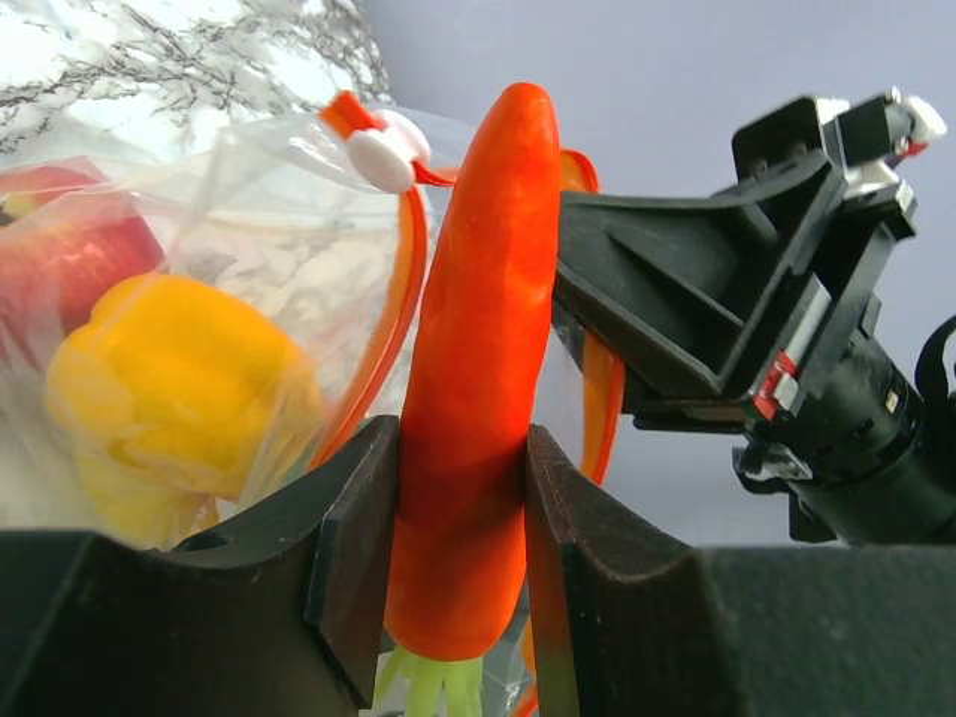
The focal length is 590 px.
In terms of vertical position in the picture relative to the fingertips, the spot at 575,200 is further up.
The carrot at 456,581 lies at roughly 5.5 inches from the camera.
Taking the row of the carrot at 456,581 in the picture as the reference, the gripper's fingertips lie above it.
